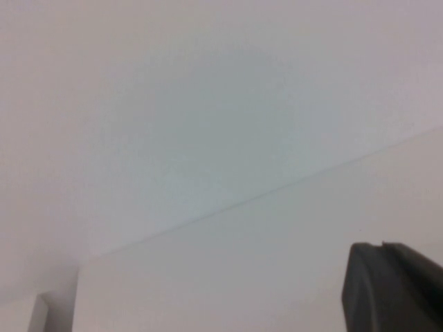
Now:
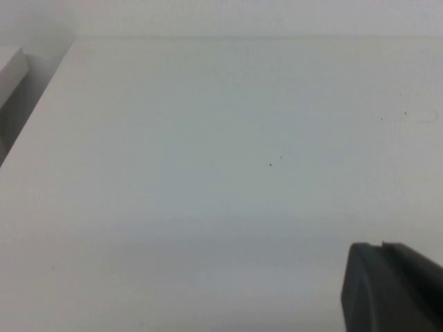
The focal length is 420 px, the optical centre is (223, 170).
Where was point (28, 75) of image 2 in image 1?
[50, 312]
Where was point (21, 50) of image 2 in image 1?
[37, 296]
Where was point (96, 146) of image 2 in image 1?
out of view
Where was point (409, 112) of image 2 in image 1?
hidden
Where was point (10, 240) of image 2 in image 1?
out of view
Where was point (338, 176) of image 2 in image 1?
out of view
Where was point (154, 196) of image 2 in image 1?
out of view
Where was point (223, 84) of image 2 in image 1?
[220, 272]
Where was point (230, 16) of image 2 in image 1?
[203, 202]
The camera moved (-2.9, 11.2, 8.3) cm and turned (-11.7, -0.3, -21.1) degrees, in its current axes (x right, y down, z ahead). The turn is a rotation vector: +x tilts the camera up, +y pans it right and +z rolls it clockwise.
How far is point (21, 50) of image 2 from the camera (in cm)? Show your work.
Same point in image 1: (37, 296)
Lens distortion: small
Without the rotation = (37, 296) rotated by (11.7, 0.3, 21.1) degrees = (27, 136)
Shift in y = 136 - 50 = 86 px
Pixels from centre = 136 - 170 = -34 px
Depth = (focal length * move down - pixels from centre * move ahead) / shift = (420 * 11.2 - (-34) * 8.3) / 86 = (4704 - (-282.2)) / 86 = 4986.2 / 86 = 58.0 cm
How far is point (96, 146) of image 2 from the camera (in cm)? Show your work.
Same point in image 1: out of view, so can't triangulate
Estimated depth ≈ 39.3 cm
